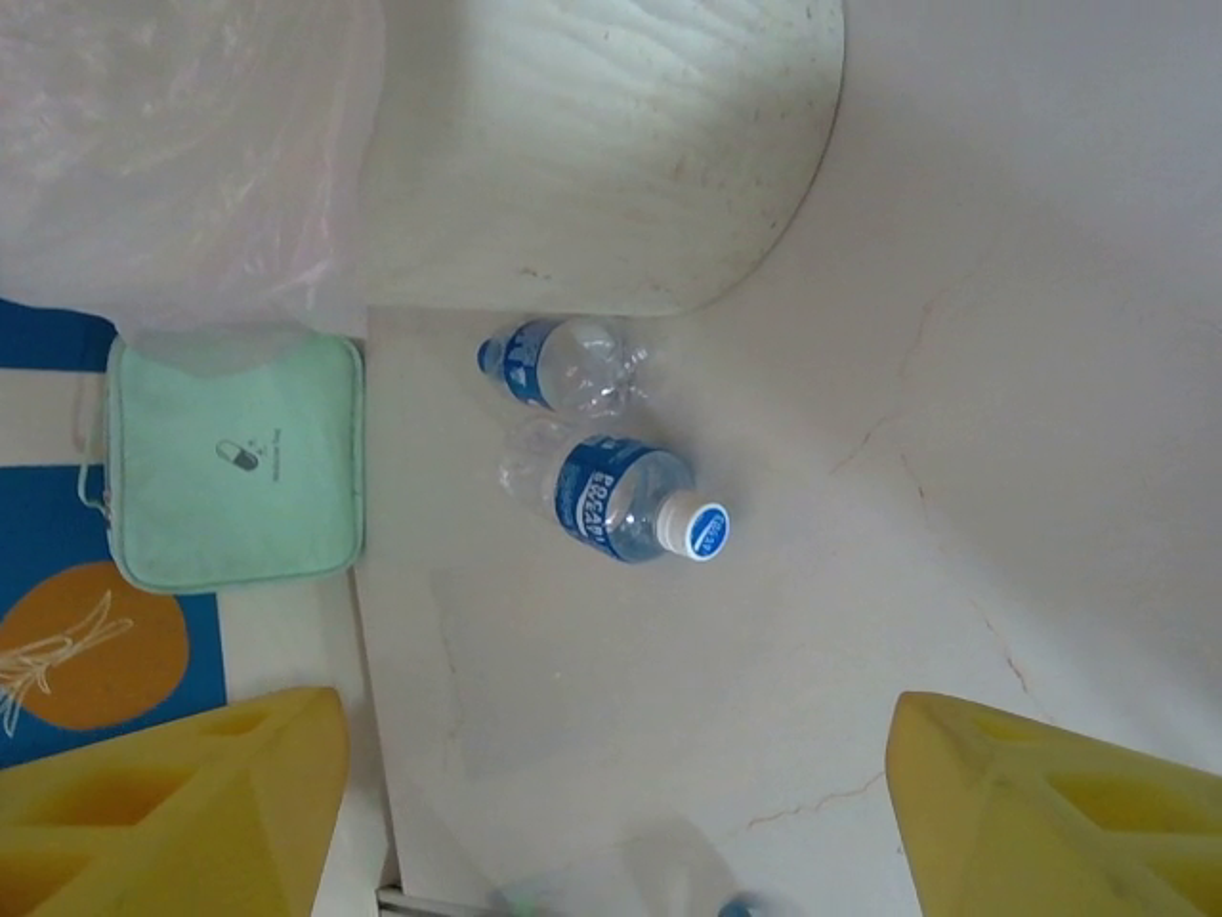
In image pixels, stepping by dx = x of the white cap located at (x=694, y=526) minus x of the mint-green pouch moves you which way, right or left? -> Right.
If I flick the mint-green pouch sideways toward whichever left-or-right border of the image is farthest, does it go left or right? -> Right.
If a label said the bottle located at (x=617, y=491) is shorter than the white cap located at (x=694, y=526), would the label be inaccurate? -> Yes.
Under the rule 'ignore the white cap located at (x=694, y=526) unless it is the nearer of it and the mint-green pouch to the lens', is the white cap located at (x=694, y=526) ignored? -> No.
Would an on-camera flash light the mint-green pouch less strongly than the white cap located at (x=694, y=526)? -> Yes.
